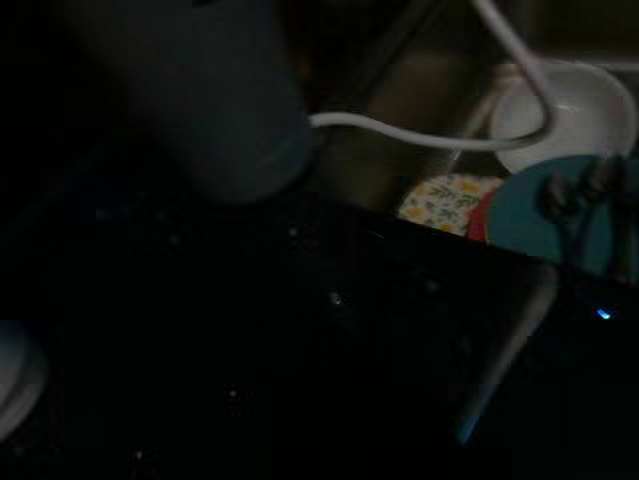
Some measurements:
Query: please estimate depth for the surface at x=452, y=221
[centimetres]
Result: Estimated at 43.0 centimetres.
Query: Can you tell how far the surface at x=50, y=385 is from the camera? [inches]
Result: Approximately 9.8 inches.
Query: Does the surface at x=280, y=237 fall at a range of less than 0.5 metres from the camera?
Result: Yes.
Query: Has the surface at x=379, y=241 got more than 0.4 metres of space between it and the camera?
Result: No.
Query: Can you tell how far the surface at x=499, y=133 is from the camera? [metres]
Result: Looks like 0.485 metres.
